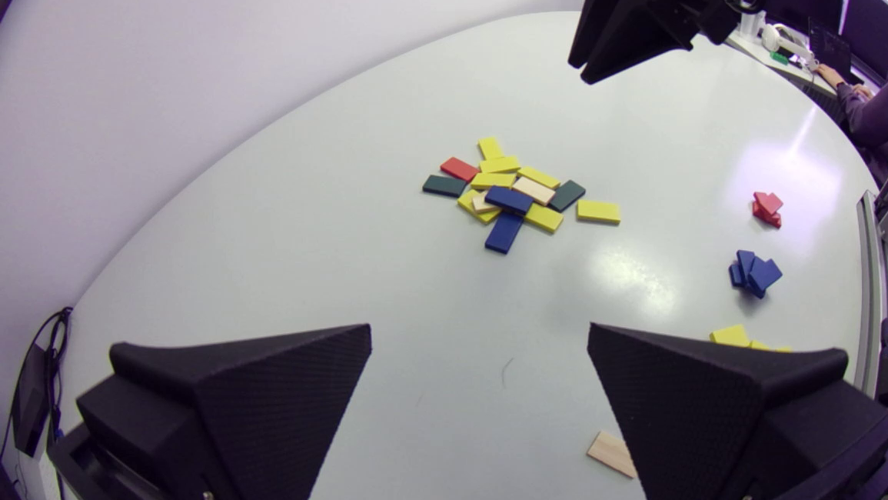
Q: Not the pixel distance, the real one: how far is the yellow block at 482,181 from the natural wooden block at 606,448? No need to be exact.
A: 27 cm
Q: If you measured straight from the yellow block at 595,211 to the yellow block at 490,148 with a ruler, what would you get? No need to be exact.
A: 14 cm
